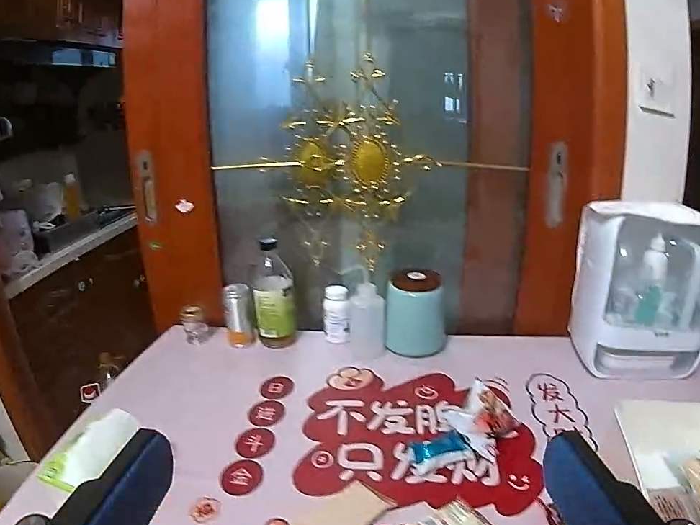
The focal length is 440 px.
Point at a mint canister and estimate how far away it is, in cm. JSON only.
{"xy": [415, 314], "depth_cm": 74.5}
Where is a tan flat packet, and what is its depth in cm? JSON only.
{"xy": [346, 515], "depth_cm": 46.0}
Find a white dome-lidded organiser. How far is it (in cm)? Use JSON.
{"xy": [648, 289], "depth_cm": 63.1}
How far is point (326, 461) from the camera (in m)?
0.548
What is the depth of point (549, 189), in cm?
74.4
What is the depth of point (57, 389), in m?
1.327
